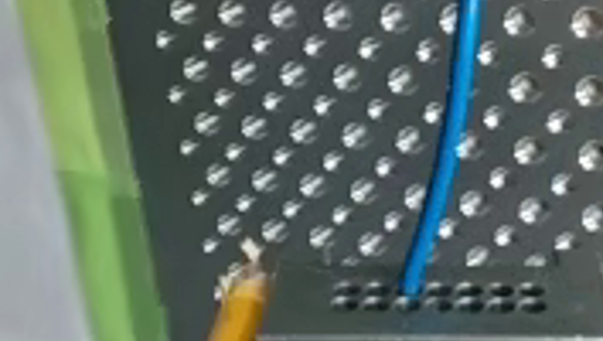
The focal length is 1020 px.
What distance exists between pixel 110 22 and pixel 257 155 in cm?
6.9

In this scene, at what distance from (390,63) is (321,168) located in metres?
0.050

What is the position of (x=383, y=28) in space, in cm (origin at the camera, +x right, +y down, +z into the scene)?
(2.5, -4.3, 31.0)

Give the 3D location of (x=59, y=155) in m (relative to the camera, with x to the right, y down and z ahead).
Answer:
(-0.093, -0.006, 0.414)

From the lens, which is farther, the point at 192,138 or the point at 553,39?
the point at 192,138

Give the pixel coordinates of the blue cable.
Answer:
(465, 22)

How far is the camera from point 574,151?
0.293 meters

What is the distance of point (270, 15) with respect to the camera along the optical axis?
0.331m

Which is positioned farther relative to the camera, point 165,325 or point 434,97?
point 165,325

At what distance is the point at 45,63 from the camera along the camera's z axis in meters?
0.395

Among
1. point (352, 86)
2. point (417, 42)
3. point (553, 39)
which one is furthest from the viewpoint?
point (352, 86)

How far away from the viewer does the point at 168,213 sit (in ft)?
1.295

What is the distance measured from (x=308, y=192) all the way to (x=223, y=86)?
4.6cm

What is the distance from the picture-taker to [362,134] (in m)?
0.334

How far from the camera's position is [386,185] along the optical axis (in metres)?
0.335

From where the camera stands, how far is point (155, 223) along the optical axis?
15.78 inches

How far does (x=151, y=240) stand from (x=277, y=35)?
114 millimetres

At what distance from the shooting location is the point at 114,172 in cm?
40.2

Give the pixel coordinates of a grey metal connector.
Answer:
(441, 325)
